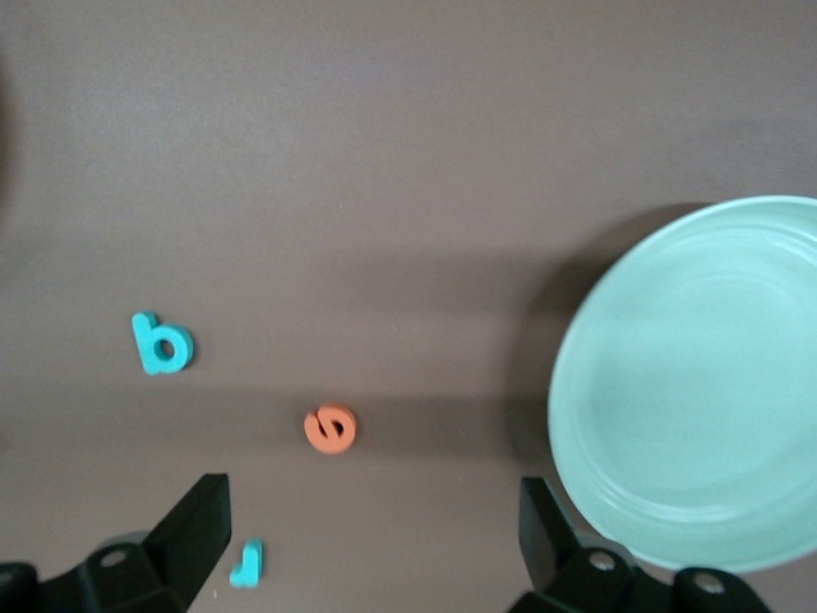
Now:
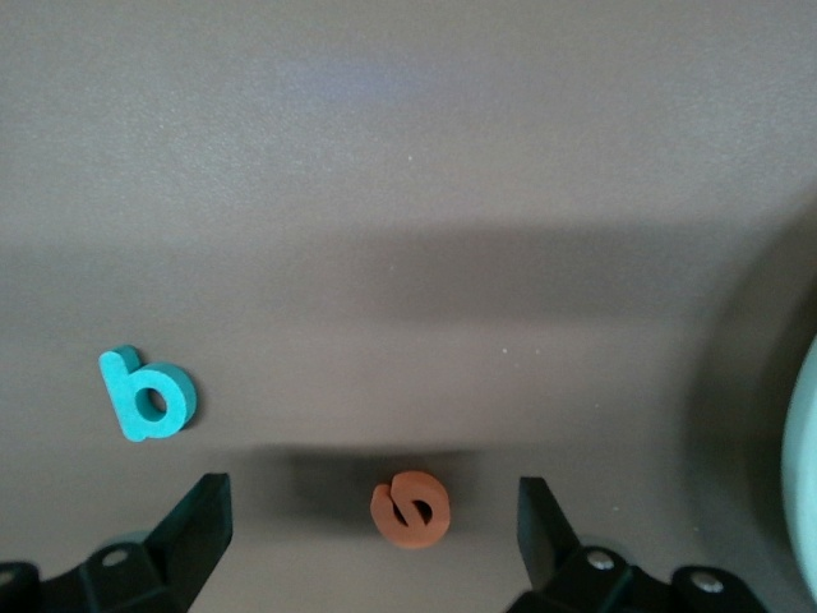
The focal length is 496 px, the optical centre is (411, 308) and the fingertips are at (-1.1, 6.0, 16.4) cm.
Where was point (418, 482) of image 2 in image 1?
[336, 409]
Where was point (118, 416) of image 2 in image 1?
[140, 357]
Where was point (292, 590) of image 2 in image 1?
[248, 481]
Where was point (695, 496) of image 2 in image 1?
[511, 429]
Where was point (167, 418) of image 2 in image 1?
[174, 360]
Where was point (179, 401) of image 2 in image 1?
[183, 350]
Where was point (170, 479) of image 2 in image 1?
[171, 402]
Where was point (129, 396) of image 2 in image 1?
[150, 344]
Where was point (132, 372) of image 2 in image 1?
[153, 328]
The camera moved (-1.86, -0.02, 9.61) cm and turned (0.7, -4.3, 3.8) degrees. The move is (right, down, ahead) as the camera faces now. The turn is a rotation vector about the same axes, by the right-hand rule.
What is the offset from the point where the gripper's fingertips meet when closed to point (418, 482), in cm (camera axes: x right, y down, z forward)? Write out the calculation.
Same point in image 1: (336, 409)
Lens distortion: small
With the camera's turn undone = (336, 409) rotated by (-0.7, 4.3, -3.8) degrees = (381, 418)
Parallax in y = 418 − 482 = -64 px
Pixels from centre = 418 − 308 = 110 px
Depth = (focal length × move down − pixels from centre × move ahead) / parallax = (496 × (-0.02) − 110 × 9.61) / (-64) = (-9.92 − 1057.1) / (-64) = -1067.02 / (-64) = 16.7 cm
Right of the camera = (x − centre x) × depth / focal length = (418 − 411) × 16.7 / 496 = 0.2 cm
Down from the camera = (y − centre y) × depth / focal length = (482 − 308) × 16.7 / 496 = 5.9 cm
From the fingertips = (right, down, depth) − fingertips = (0.2, 5.9, 16.7) − (-1.1, 6.0, 16.4) = (1.3, -0.1, 0.3) cm
Would the fingertips close on that exact spot? yes
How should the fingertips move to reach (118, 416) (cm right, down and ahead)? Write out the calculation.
Same point in image 1: (140, 357)
Lens distortion: small
With the camera's turn undone = (140, 357) rotated by (-0.7, 4.3, -3.8) degrees = (190, 377)
Parallax in x = 190 − 118 = 72 px
Pixels from centre = 190 − 411 = -221 px
Depth = (focal length × move right − pixels from centre × move ahead) / parallax = (496 × (-1.86) − (-221) × 9.61) / 72 = (-922.56 − (-2123.81)) / 72 = 1201.25 / 72 = 16.7 cm
Right of the camera = (x − centre x) × depth / focal length = (118 − 411) × 16.7 / 496 = -9.9 cm
Down from the camera = (y − centre y) × depth / focal length = (416 − 308) × 16.7 / 496 = 3.6 cm
From the fingertips = (right, down, depth) − fingertips = (-9.9, 3.6, 16.7) − (-1.1, 6.0, 16.4) = (-8.8, -2.4, 0.3) cm
Would the fingertips close on that exact spot? no
